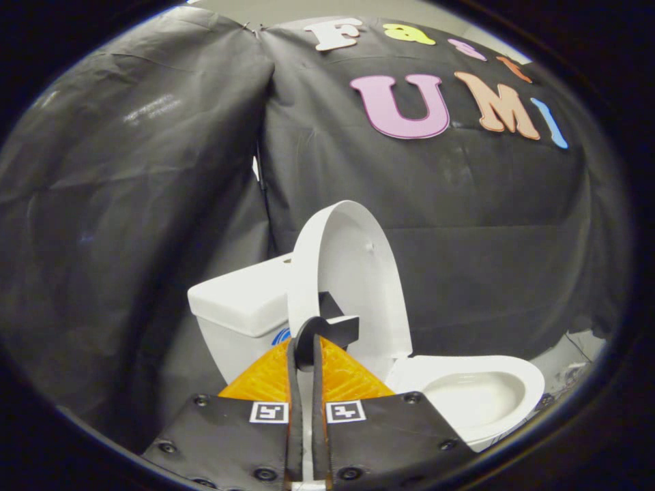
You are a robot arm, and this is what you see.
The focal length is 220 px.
Query: Depth-wise, which is further back, point (142, 301) or point (211, 254)?
Result: Point (211, 254).
Query: Depth-wise, which is further back, point (170, 300) or point (230, 108)?
Result: Point (230, 108).
Query: Depth-wise, which is further back, point (436, 109) or point (176, 372)?
Result: Point (436, 109).
Query: What's the camera's distance to point (462, 166)?
Result: 55.3 centimeters.
Query: Point (170, 300) and point (211, 254): distance?
Result: 14.8 centimeters.
Query: I want to know how far point (462, 166) is from point (230, 108).
Result: 67.9 centimeters.
